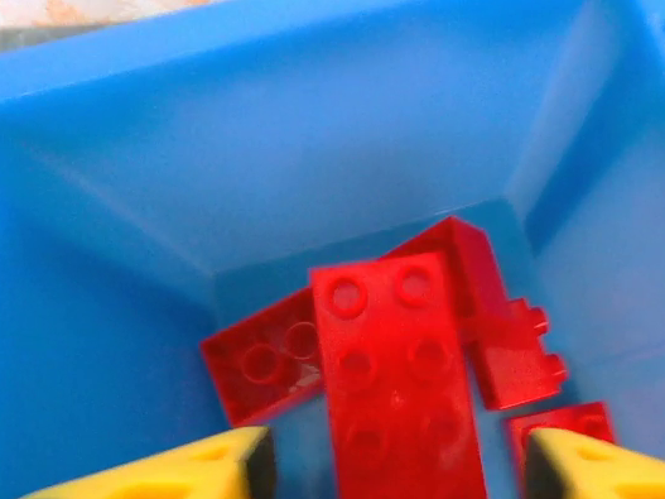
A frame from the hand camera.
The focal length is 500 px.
Is the red lego at x=261, y=359 right of the gripper or left of it?
left
How far does the TCP still need to travel forward to reach the level of the red lego at x=261, y=359? Use centimeters. Number only.
6.7
